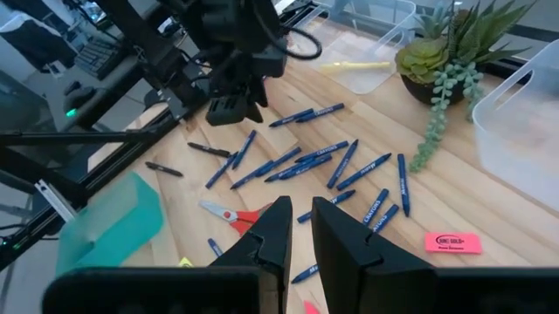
required jaw opening for the plant @ x=420, y=58 (centimeters) = 6.0
nearest pick (the plant @ x=420, y=58, the slim blue pen @ x=336, y=107) = plant
